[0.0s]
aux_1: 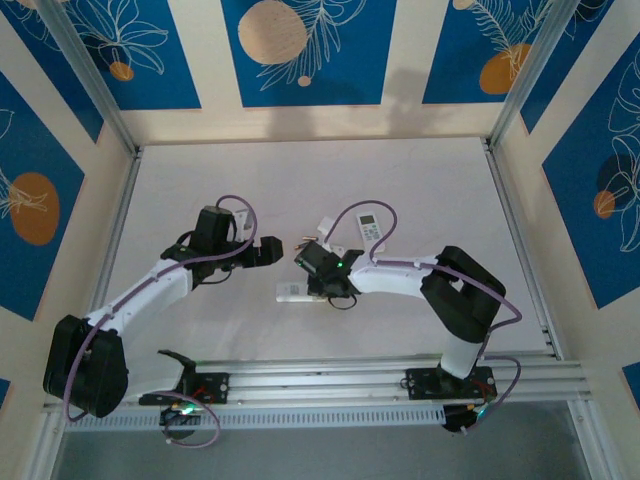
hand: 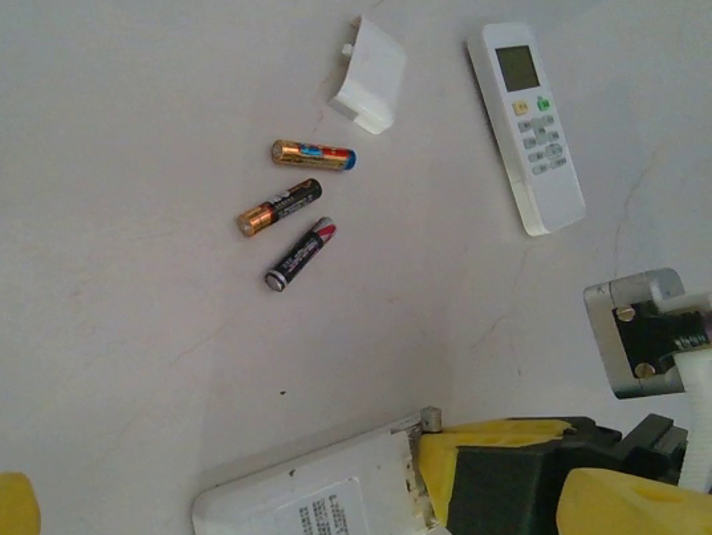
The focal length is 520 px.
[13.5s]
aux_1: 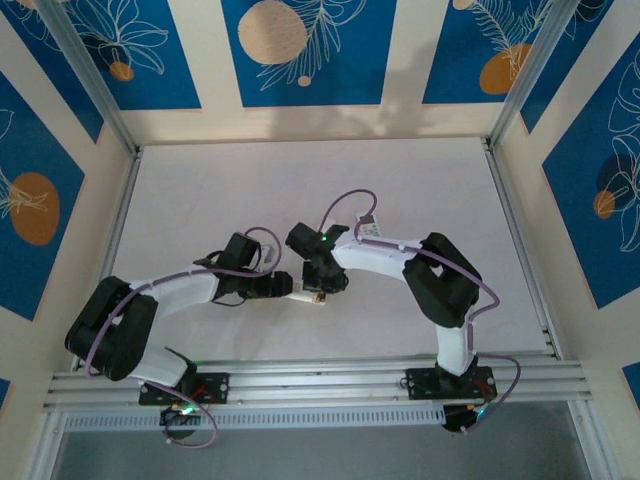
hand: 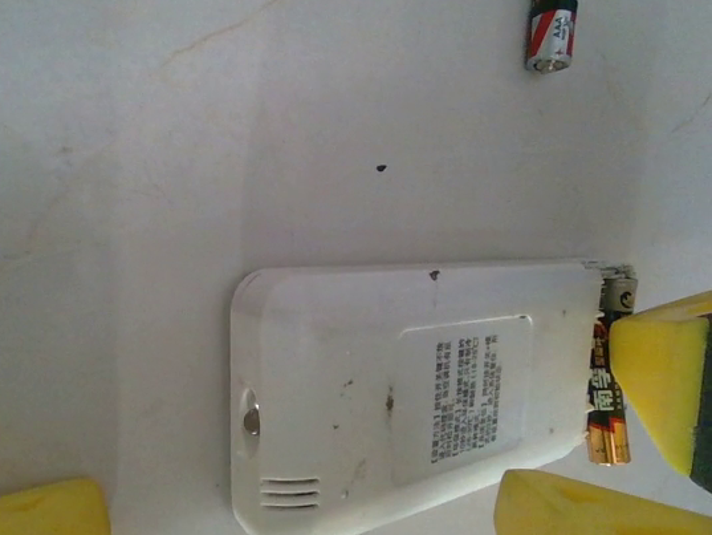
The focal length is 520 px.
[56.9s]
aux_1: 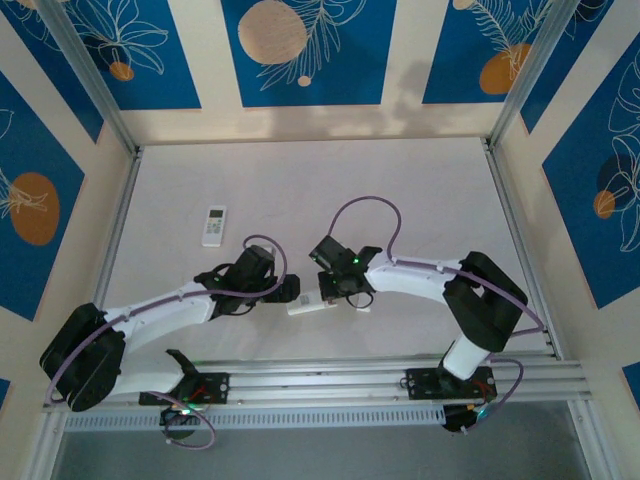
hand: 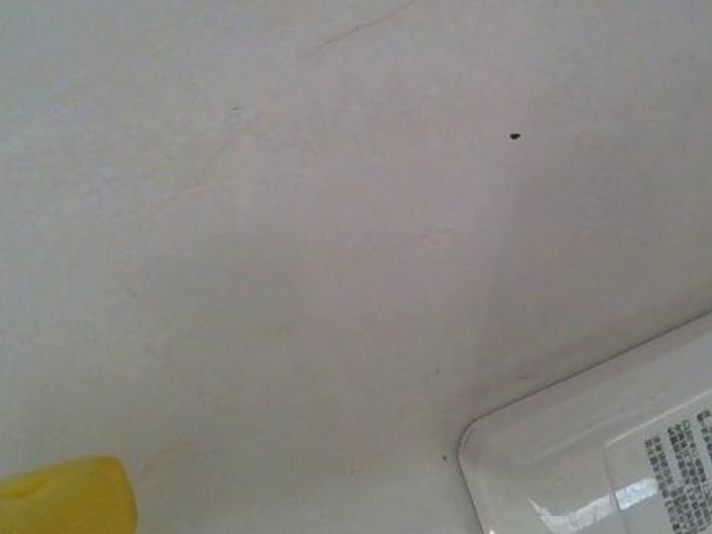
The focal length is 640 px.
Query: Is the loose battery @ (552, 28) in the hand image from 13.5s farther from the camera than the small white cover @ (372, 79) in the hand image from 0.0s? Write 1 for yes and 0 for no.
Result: 0
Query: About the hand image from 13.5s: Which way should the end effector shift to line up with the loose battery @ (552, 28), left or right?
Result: Right.
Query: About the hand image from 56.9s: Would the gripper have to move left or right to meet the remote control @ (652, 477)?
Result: Right.
